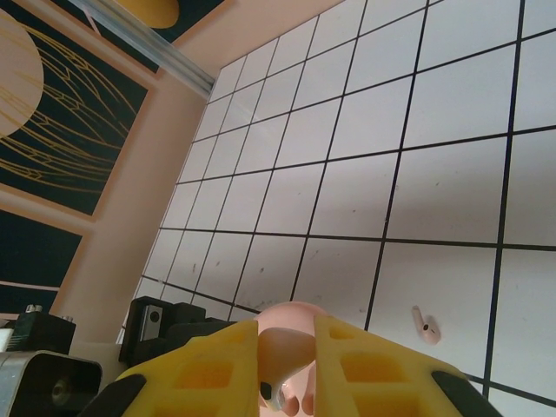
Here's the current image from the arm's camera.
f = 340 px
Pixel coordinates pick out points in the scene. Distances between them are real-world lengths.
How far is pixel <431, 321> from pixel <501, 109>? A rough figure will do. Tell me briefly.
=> It comes to 0.20 m.
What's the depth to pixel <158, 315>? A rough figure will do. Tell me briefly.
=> Its depth is about 0.19 m.
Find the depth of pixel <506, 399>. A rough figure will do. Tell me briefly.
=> 0.23 m or so.
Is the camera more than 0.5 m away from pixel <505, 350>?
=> No.
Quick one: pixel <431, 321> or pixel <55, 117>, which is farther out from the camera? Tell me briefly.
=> The more distant is pixel <55, 117>.
